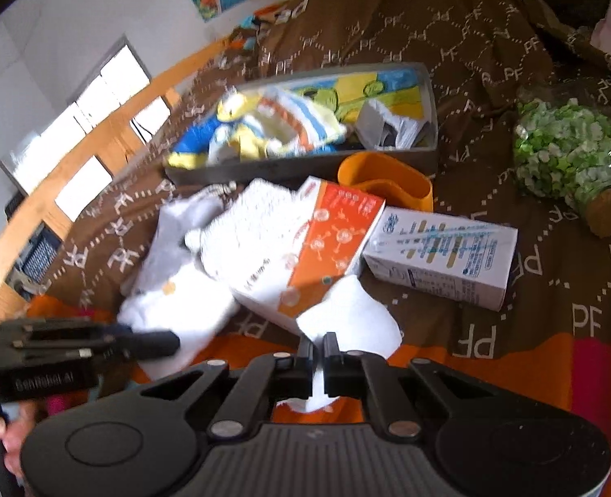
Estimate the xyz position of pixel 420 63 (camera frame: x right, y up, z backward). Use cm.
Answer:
(17.6, 29.3, -38.5)

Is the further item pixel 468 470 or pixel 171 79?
pixel 171 79

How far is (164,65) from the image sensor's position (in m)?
1.192

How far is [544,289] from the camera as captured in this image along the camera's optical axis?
15.7cm

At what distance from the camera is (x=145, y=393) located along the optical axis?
0.067 meters

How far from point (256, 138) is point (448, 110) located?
240mm

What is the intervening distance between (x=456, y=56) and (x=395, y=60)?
106mm

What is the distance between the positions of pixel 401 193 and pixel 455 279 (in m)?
0.084

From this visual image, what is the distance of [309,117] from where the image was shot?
31.4 cm

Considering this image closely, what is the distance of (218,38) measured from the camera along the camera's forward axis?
103.3 centimetres

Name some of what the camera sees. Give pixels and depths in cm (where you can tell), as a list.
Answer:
- orange cup (388,180)
- white box (443,258): 19.3 cm
- orange-and-white carton (325,246): 22.7 cm

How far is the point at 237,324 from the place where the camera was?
0.248m

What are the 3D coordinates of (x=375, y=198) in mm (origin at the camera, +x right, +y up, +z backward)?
(58, 42, -247)

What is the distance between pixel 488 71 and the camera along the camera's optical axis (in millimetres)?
306

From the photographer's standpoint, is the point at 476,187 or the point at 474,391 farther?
the point at 476,187

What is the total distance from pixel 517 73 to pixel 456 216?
301mm

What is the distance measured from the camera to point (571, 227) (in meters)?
0.170

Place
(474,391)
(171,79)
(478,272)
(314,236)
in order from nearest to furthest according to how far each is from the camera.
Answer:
(474,391)
(478,272)
(314,236)
(171,79)
